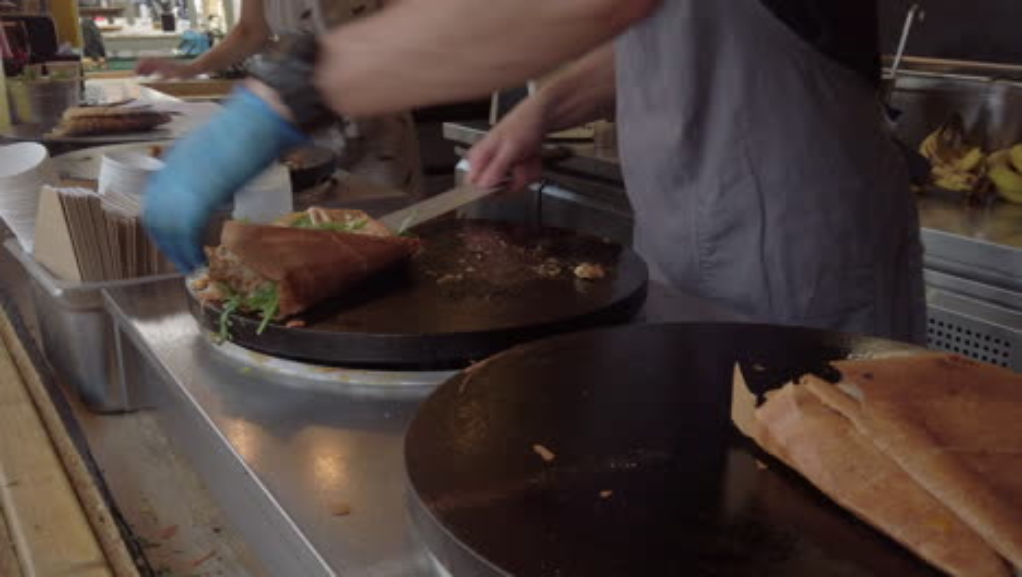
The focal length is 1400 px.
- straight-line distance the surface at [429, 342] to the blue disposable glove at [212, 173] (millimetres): 212
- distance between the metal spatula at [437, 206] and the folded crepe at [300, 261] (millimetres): 259
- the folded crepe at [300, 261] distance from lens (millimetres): 1177
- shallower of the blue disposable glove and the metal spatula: blue disposable glove
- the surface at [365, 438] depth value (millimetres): 1041
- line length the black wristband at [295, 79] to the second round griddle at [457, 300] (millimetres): 260
